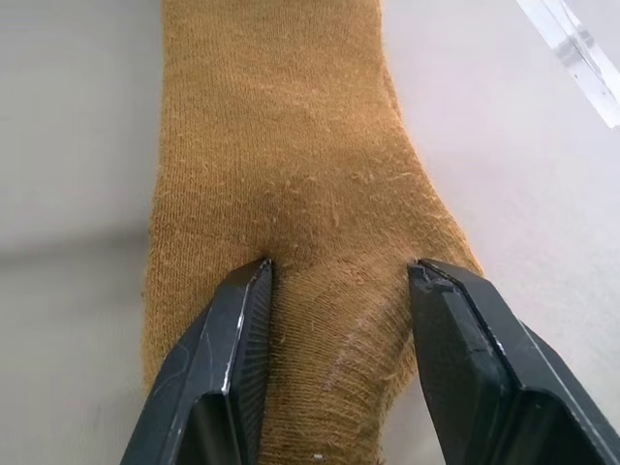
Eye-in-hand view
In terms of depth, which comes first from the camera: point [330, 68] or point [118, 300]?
Point [118, 300].

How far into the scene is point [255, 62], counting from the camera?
Approximately 11.2 cm.

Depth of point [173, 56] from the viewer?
Approximately 10.9 cm.

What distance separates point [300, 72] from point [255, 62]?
Approximately 1.4 cm.

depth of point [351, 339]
Approximately 8.7 cm.

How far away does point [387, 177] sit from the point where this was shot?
Approximately 10.6 cm.

